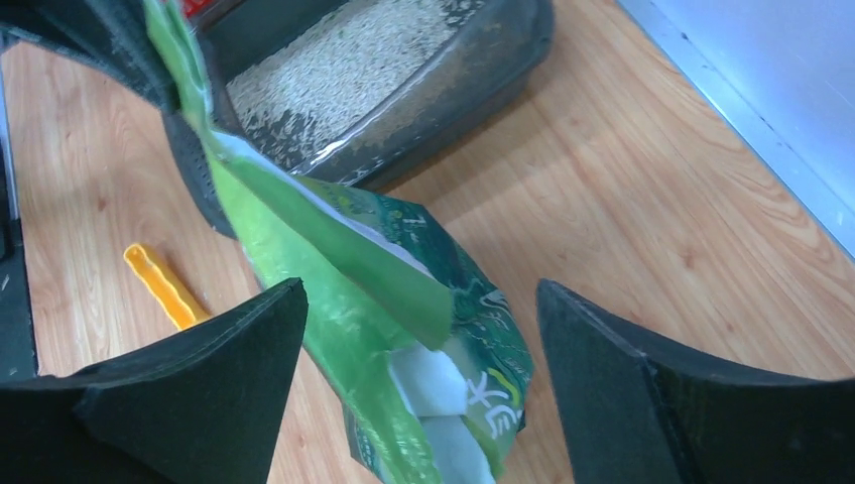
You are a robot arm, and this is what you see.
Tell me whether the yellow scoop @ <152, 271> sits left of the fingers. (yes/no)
Yes.

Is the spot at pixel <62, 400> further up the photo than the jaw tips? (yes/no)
No.

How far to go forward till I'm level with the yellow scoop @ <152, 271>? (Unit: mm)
172 millimeters.

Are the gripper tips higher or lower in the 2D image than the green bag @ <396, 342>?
Higher.

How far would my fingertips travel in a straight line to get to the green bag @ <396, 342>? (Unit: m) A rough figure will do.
0.02 meters.

